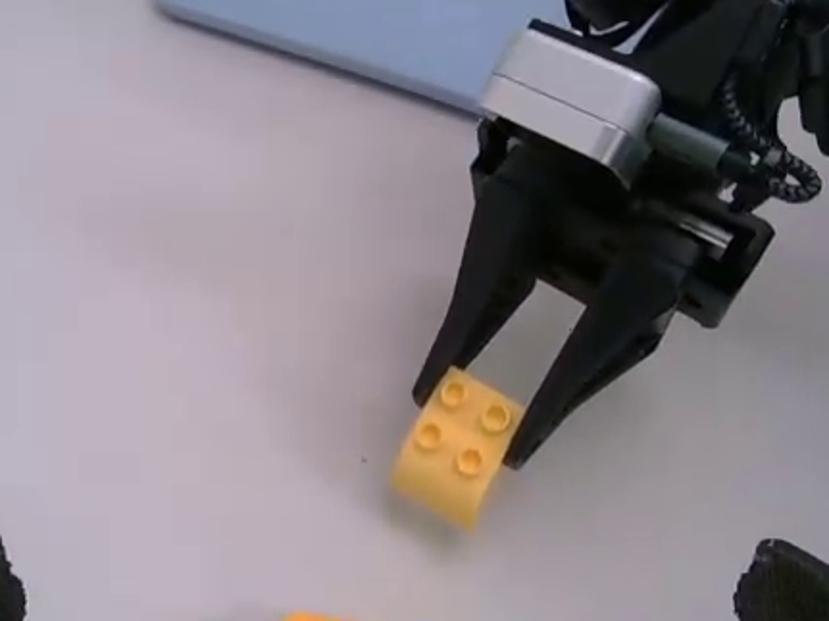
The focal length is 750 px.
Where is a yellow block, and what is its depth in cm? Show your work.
Location: (452, 454)
Opposite edges: (427, 507), (487, 386)
Size in pixels = sqrt((487 - 427)^2 + (507 - 386)^2) = 135 px
Real size ≈ 4.5 cm
Depth = focal length * real size / size in pixels = 750 * 4.5 / 135 = 25.0 cm
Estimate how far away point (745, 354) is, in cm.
36.6
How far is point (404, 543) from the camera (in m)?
0.27
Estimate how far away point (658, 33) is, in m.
0.27
